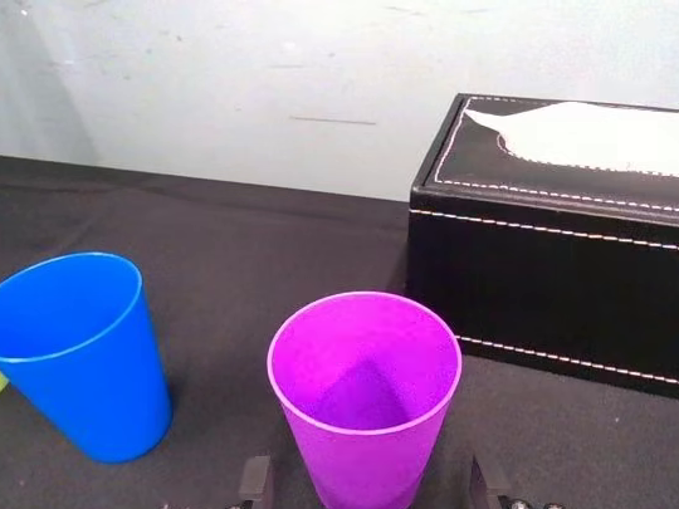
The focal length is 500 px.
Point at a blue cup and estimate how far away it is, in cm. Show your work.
Pixel: (63, 327)
Edges: (20, 273), (170, 418)
Size in pixels = √((170 − 20)² + (418 − 273)²) = 209 px
True size ≈ 9.1 cm
Depth = focal length × true size ÷ size in pixels = 500 × 9.1 ÷ 209 = 21.8 cm
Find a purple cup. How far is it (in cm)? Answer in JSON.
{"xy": [365, 363], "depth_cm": 20.7}
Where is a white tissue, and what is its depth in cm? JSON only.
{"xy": [585, 135], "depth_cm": 23.5}
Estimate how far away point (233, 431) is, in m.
0.240
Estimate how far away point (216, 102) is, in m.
0.678
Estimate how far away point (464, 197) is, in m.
0.210
